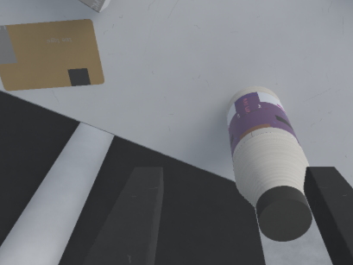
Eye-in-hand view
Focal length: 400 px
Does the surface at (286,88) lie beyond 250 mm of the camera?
yep
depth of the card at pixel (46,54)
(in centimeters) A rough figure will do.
34
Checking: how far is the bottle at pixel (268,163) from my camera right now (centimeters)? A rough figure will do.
24
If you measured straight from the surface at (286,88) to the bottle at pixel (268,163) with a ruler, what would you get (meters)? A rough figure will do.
0.13
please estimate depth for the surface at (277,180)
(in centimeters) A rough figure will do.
23
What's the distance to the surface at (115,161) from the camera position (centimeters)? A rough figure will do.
100
